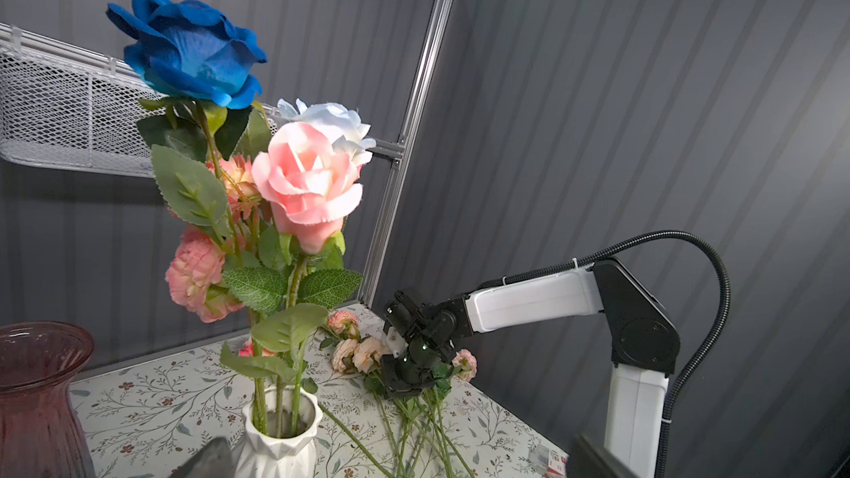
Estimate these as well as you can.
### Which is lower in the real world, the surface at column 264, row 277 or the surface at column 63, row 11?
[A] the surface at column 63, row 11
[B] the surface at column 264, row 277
[B]

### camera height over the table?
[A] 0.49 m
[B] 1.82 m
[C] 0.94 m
[A]

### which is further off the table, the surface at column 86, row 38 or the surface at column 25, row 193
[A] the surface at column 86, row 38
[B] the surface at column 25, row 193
[A]

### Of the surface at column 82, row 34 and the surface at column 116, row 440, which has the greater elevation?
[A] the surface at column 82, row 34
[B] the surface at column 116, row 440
[A]

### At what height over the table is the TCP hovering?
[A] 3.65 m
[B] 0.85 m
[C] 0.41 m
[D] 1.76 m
[C]

